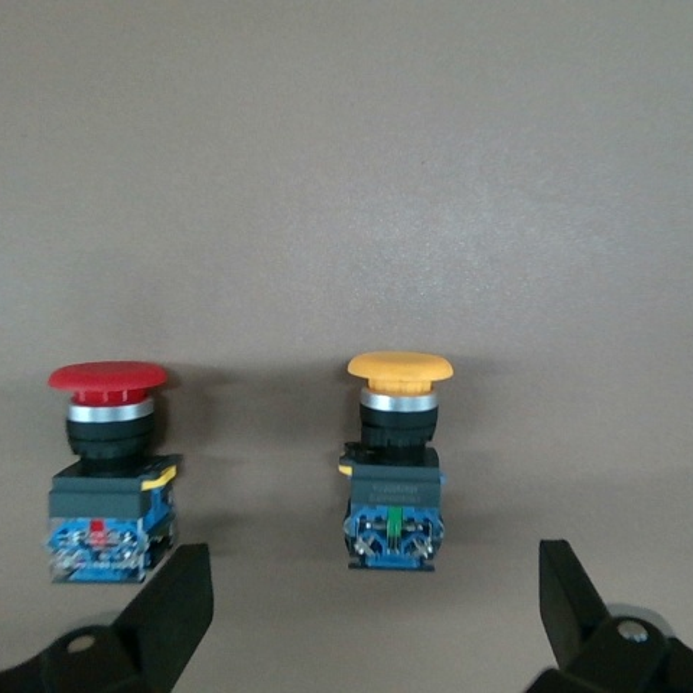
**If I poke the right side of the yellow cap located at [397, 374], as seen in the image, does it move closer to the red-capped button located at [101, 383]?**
Yes

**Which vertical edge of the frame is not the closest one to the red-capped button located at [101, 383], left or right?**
Right

